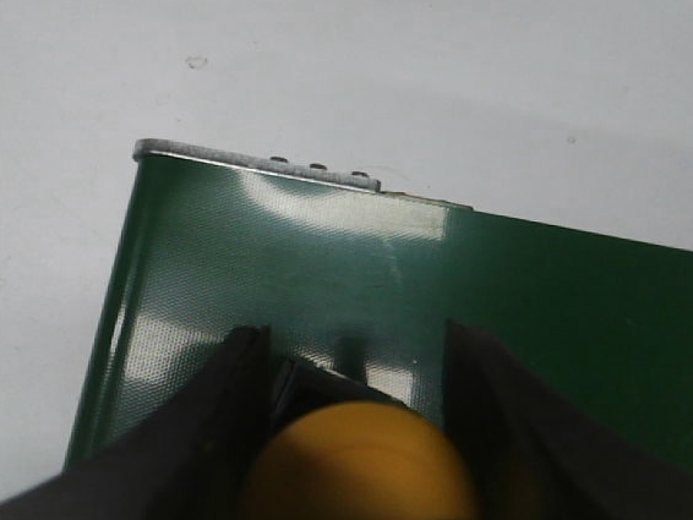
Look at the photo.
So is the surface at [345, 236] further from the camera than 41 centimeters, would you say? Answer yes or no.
No.

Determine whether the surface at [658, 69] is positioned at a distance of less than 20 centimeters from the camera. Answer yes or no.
No.

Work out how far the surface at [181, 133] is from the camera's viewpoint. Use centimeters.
About 26 centimeters.

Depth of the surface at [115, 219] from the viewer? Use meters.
About 0.25 meters.

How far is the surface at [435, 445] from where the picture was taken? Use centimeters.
About 9 centimeters.

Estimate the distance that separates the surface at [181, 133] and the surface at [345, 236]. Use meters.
About 0.11 meters.

